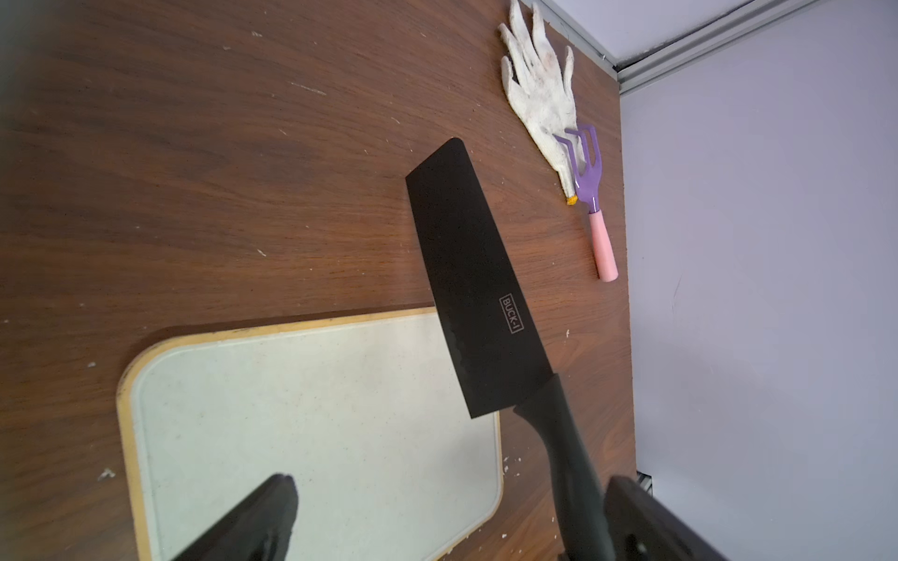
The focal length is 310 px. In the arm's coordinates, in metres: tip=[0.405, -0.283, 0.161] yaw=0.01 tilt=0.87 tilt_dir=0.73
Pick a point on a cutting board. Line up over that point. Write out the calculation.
Cutting board: at (332, 402)
Spot straight below the gripper: (305, 398)
Error right in the picture ≈ 0.017 m
Error up in the picture ≈ -0.005 m
Picture right, in the arm's axes = (cos(yaw), sin(yaw)) = (cos(0.01), sin(0.01)) = (1.000, 0.010)
Picture up, in the arm's axes = (-sin(yaw), cos(yaw)) = (-0.010, 1.000)
Move = error right · picture right + error up · picture up = 0.017 · (1.000, 0.010) + (-0.005) · (-0.010, 1.000) = (0.017, -0.005) m
Target = tip + move = (0.405, -0.283) + (0.017, -0.005) = (0.422, -0.288) m
Distance to move = √(0.017² + (-0.005)²) = 0.018 m
Lined up already (within 0.02 m)? 0.018 < 0.02, so yes
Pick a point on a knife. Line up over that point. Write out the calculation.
Knife: at (503, 369)
Spot straight below the gripper: (305, 398)
Error right in the picture ≈ 0.090 m
Error up in the picture ≈ 0.017 m
Picture right, in the arm's axes = (cos(yaw), sin(yaw)) = (cos(0.01), sin(0.01)) = (1.000, 0.010)
Picture up, in the arm's axes = (-sin(yaw), cos(yaw)) = (-0.010, 1.000)
Move = error right · picture right + error up · picture up = 0.090 · (1.000, 0.010) + 0.017 · (-0.010, 1.000) = (0.090, 0.018) m
Target = tip + move = (0.405, -0.283) + (0.090, 0.018) = (0.495, -0.265) m
Distance to move = √(0.090² + 0.018²) = 0.092 m
Lined up already (within 0.02 m)? 0.092 ≥ 0.02, so no
